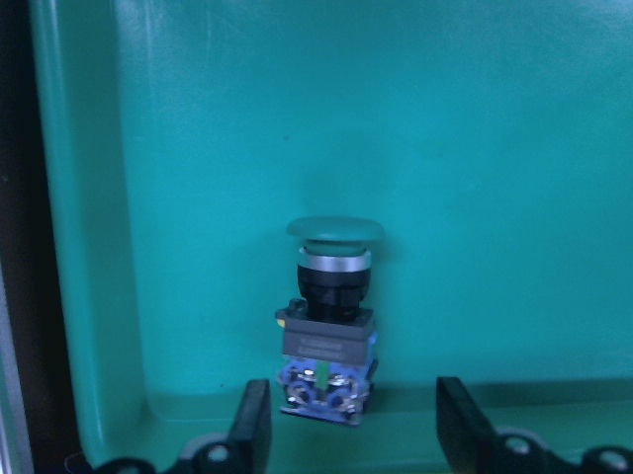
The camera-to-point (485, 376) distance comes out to eight inches.
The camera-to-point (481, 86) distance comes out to eight inches.
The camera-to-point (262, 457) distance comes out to five inches.
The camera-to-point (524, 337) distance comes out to eight inches.
